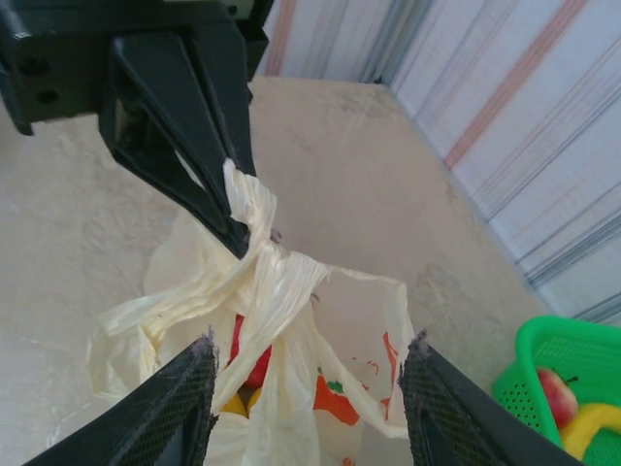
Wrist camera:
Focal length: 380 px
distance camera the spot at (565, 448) ~15.3 inches
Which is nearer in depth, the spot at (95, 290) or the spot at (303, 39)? the spot at (95, 290)
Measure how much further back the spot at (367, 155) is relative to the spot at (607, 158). ~6.4 inches
